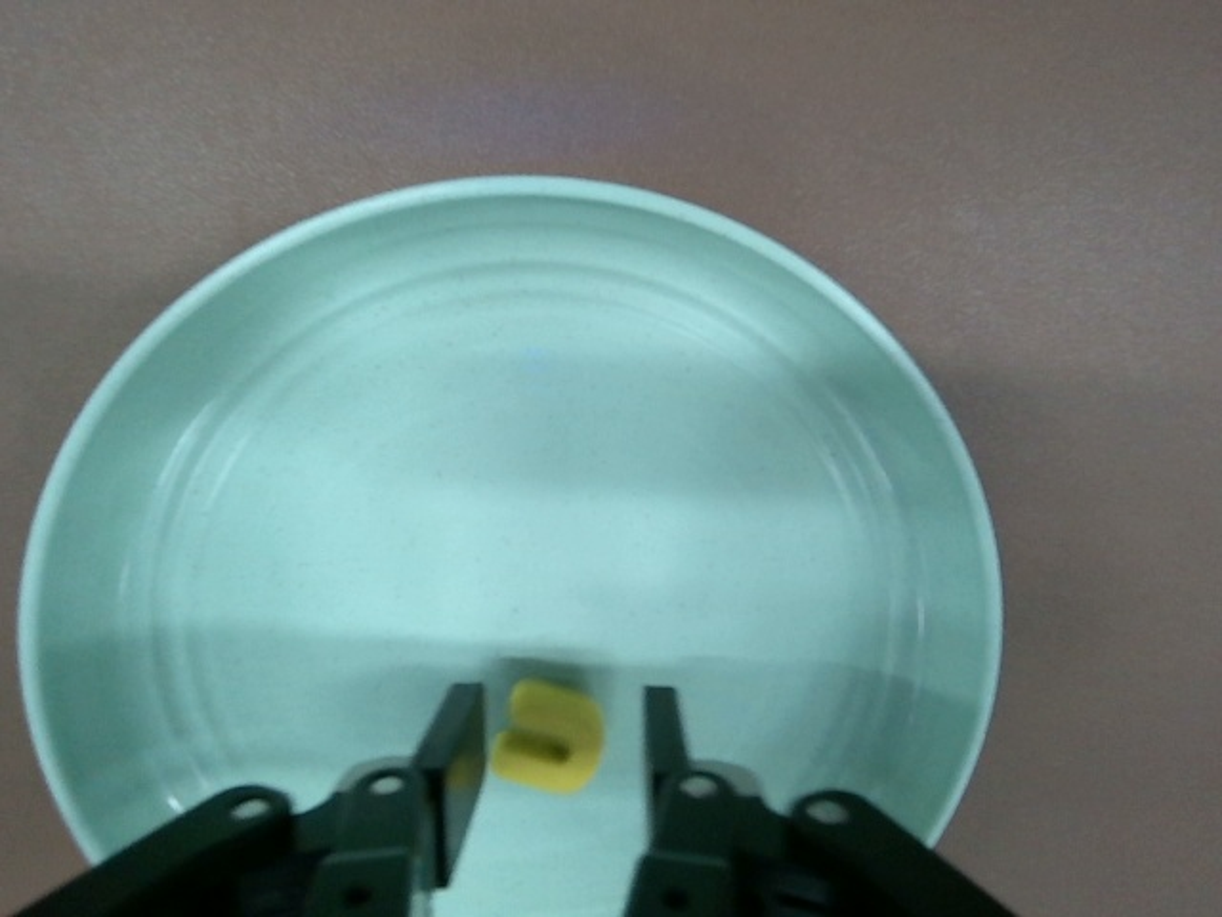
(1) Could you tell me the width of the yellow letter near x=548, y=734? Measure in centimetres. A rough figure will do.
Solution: Best guess: 2 centimetres.
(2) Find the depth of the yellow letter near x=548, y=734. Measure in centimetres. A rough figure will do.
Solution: It's 17 centimetres away.
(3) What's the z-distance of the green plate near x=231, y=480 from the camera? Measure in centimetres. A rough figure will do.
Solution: About 15 centimetres.
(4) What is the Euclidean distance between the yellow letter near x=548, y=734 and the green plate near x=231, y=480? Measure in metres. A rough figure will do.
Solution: About 0.09 metres.
